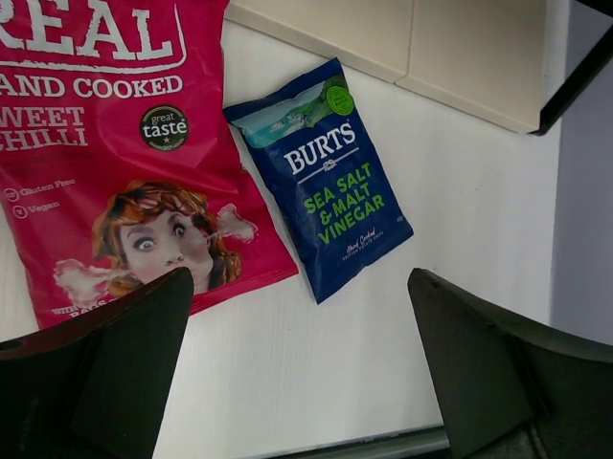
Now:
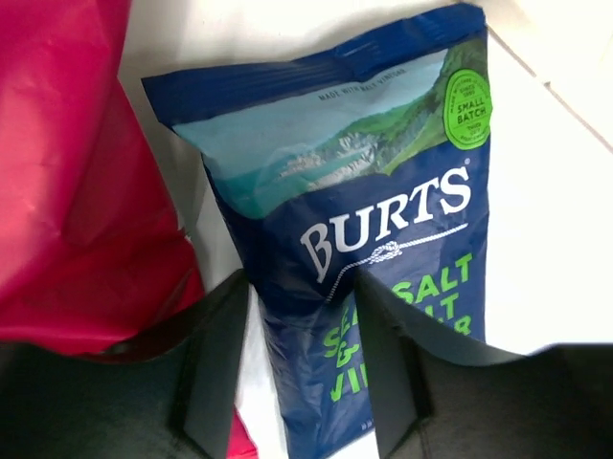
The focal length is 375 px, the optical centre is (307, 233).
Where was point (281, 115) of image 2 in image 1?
[266, 112]
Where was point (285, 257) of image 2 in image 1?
[280, 161]
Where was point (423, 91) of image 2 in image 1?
[316, 96]
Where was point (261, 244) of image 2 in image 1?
[270, 157]
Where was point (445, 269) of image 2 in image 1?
[357, 170]
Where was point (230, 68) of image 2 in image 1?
[246, 103]
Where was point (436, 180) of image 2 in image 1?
[337, 129]
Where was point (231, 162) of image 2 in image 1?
[253, 128]
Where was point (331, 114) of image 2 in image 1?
[283, 109]
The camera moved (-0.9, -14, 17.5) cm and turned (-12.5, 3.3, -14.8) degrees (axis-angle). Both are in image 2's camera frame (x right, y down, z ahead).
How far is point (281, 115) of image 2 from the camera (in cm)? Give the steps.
Match in image 1: (266, 112)
Lens distortion: small
Without the rotation = (266, 112) rotated by (12.5, -3.3, 14.8) degrees = (286, 2)
Disparity in y = 2 - 115 = -113 px
Pixels from centre = 2 - 233 = -231 px
Depth = (focal length * move down - pixels from centre * move ahead) / disparity = (375 * (-14) - (-231) * 17.5) / (-113) = (-5250 - (-4042.5)) / (-113) = -1207.5 / (-113) = 10.7 cm
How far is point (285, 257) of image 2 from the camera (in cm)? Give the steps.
Match in image 1: (280, 161)
Lens distortion: small
Without the rotation = (280, 161) rotated by (12.5, -3.3, 14.8) degrees = (288, 63)
Disparity in y = 63 - 257 = -194 px
Pixels from centre = 63 - 233 = -170 px
Depth = (focal length * move down - pixels from centre * move ahead) / disparity = (375 * (-14) - (-170) * 17.5) / (-194) = (-5250 - (-2975)) / (-194) = -2275 / (-194) = 11.7 cm
